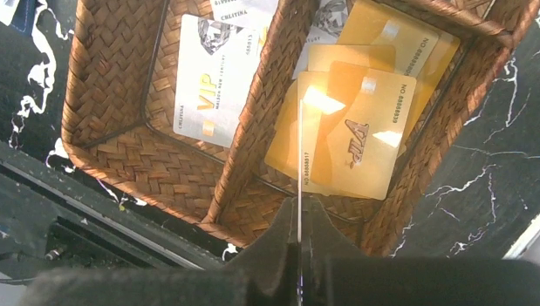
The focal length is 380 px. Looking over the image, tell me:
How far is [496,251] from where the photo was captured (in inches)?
9.61

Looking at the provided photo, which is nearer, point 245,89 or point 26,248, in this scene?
point 245,89

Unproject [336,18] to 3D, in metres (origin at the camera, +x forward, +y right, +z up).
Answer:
(0.225, 0.040, 0.081)

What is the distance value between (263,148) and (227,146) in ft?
0.104

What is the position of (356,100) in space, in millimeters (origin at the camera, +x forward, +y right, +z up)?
(236, 55, 33)

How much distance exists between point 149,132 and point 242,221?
102 mm

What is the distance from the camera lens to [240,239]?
0.711ft

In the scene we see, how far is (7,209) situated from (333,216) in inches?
12.64

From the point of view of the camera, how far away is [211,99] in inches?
10.60

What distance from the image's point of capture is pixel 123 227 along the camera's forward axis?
34.9 cm

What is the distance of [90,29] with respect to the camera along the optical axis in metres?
0.200

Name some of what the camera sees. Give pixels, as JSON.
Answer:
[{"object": "orange-tan credit card", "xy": [299, 160]}]

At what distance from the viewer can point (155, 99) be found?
0.926ft

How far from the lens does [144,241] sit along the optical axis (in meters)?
0.347

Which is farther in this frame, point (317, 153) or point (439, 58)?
point (317, 153)

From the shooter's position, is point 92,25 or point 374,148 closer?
point 92,25

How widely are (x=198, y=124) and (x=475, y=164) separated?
0.191 metres

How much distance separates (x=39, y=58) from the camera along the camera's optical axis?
31.2 cm
